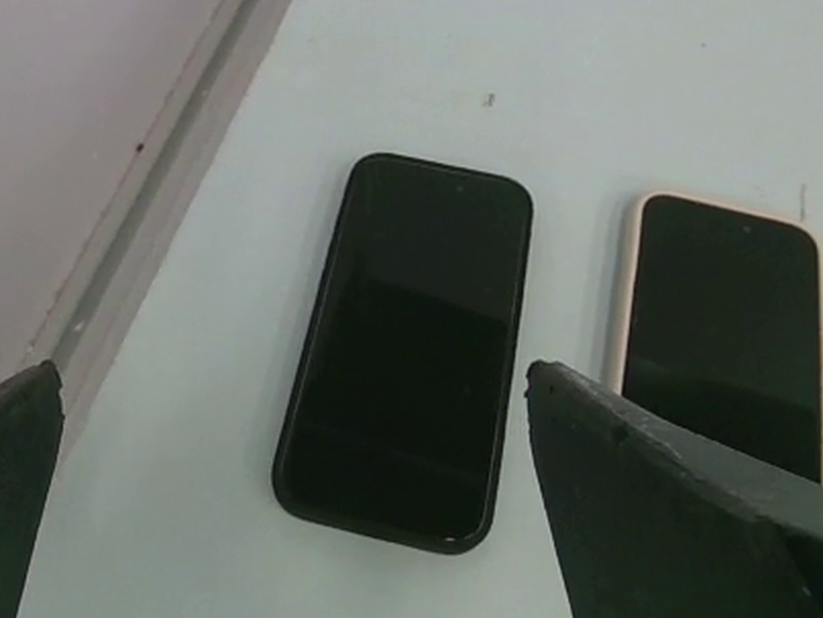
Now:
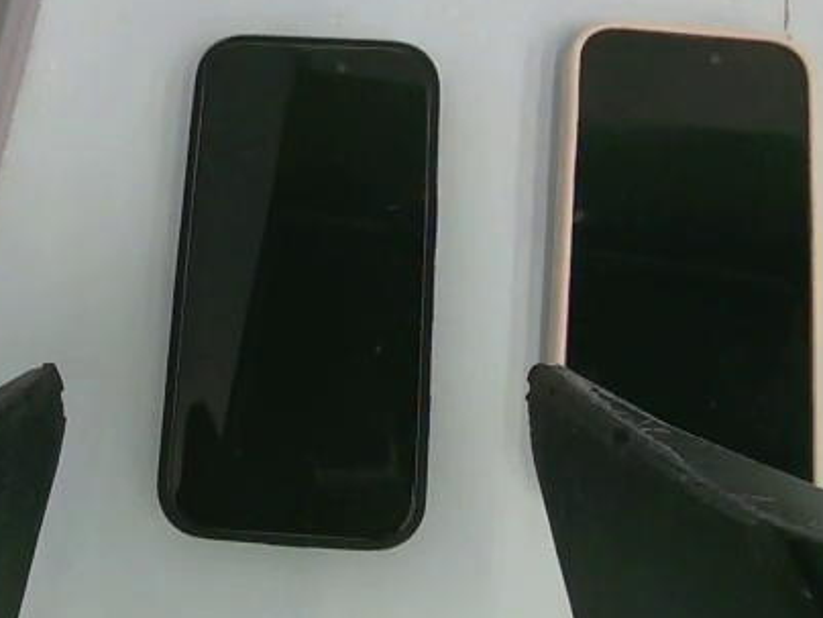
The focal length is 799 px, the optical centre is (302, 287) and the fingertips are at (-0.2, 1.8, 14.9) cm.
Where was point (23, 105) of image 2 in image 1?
[206, 184]
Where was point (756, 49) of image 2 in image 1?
[779, 228]
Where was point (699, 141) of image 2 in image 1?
[732, 287]
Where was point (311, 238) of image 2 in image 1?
[422, 302]
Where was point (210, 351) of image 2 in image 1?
[330, 374]
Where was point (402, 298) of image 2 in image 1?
[489, 357]
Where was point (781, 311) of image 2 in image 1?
[796, 424]
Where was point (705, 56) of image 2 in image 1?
[739, 226]
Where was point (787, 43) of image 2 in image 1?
[803, 227]
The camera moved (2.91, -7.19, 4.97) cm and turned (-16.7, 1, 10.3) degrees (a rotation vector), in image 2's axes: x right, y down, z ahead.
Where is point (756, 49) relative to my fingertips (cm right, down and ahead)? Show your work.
In image 1: (779, 228)
Lens distortion: small
Corrected for the turn = (779, 228) rotated by (16.7, -1, -10.3) degrees = (758, -108)
Shift in y = -108 - 49 = -157 px
Pixels from centre = -108 - 287 = -395 px
Depth = (focal length · move down - pixels from centre · move ahead) / shift = (799 · (-7.19) - (-395) · 4.97) / (-157) = (-5744.81 - (-1963.15)) / (-157) = -3781.66 / (-157) = 24.1 cm
Right of the camera ≈ 13.9 cm
Down from the camera ≈ -7.3 cm
Offset = (right, down, depth) - fingertips = (13.9, -7.3, 24.1) - (-0.2, 1.8, 14.9) = (14.1, -9.1, 9.2) cm
Would the fingertips close on that exact spot? no
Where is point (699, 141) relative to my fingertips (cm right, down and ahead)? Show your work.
In image 1: (732, 287)
Lens distortion: small
Corrected for the turn = (732, 287) rotated by (16.7, -1, -10.3) degrees = (710, -32)
Shift in y = -32 - 141 = -173 px
Pixels from centre = -32 - 287 = -319 px
Depth = (focal length · move down - pixels from centre · move ahead) / shift = (799 · (-7.19) - (-319) · 4.97) / (-173) = (-5744.81 - (-1585.43)) / (-173) = -4159.38 / (-173) = 24.0 cm
Right of the camera ≈ 12.1 cm
Down from the camera ≈ -4.4 cm
Offset = (right, down, depth) - fingertips = (12.1, -4.4, 24.0) - (-0.2, 1.8, 14.9) = (12.3, -6.2, 9.1) cm
Would the fingertips close on that exact spot? no
